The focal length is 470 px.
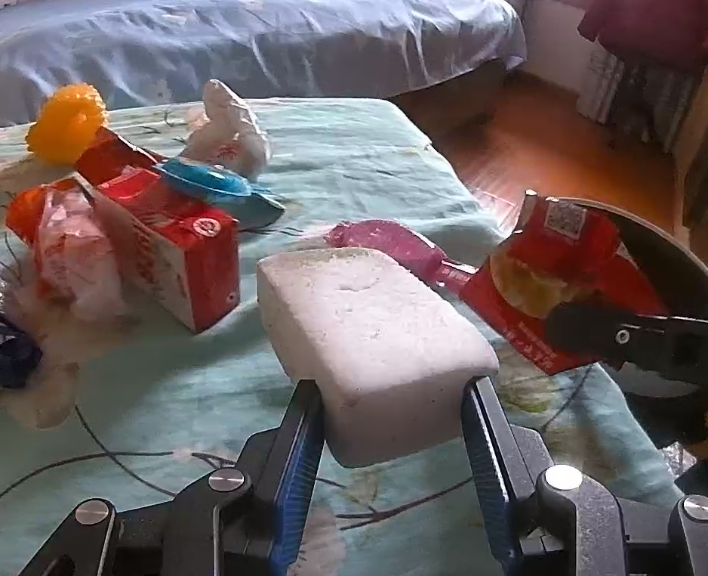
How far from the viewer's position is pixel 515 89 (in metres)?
2.131

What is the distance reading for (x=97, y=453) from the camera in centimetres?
16.8

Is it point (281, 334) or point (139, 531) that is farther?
point (281, 334)

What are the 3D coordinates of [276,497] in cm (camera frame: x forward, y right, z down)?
(7.6, -1.4, 3.7)

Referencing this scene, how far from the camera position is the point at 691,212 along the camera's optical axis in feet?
3.192

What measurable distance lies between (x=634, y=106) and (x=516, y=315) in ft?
7.638

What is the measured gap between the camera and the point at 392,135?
0.408 m

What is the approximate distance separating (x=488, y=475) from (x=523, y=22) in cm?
268.3

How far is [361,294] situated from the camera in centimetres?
13.8

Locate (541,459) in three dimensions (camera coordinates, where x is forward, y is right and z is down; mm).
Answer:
(81, 36, 34)

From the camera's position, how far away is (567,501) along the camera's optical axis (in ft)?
0.217

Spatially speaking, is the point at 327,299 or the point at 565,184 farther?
the point at 565,184

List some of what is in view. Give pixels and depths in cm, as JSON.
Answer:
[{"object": "bench", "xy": [177, 436], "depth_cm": 18.1}, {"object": "white foam block", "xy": [381, 338], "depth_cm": 12.0}]

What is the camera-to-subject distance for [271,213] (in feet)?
0.973

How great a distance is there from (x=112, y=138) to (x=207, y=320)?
157 millimetres

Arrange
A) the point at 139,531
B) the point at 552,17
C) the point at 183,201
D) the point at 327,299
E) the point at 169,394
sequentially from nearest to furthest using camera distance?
the point at 139,531
the point at 327,299
the point at 169,394
the point at 183,201
the point at 552,17

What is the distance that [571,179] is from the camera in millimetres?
1454

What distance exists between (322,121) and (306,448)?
1.234ft
